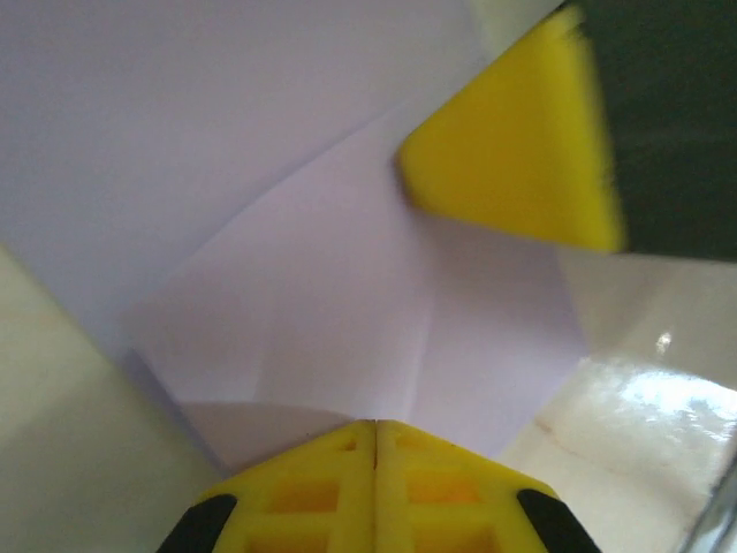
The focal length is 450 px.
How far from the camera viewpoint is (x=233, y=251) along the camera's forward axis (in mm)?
80

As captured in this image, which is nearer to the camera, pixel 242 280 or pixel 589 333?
pixel 242 280

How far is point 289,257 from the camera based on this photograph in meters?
0.085

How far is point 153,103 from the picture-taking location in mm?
70

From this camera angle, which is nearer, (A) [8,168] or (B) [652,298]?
(A) [8,168]

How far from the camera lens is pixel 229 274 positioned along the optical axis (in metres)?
0.080

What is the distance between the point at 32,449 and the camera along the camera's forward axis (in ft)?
0.223

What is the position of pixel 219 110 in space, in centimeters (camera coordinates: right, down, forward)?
(-2.5, -2.8, 7.5)

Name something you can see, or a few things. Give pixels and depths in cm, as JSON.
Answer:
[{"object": "paper", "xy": [346, 311], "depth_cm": 9.3}]

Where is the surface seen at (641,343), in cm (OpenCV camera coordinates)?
(9.6, 2.4, 15.8)

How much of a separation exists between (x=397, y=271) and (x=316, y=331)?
2.2 cm

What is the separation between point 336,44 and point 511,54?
0.035 meters

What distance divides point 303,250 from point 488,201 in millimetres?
35

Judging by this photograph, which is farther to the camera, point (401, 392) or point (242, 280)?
point (401, 392)

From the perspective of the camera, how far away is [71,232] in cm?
6.7

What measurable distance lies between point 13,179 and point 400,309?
0.071m

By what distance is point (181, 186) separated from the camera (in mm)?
74

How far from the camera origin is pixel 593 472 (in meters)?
0.153
